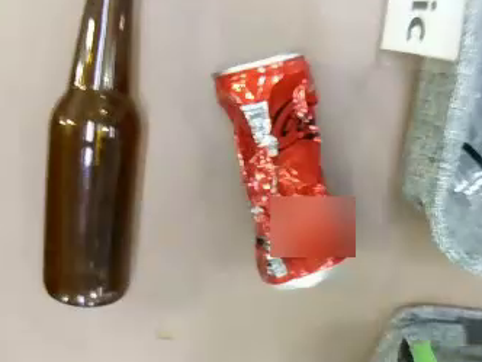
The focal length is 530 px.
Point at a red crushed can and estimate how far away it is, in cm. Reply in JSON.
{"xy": [285, 186], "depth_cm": 27.5}
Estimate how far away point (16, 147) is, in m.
0.325
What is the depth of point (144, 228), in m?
0.330
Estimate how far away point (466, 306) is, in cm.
32.0
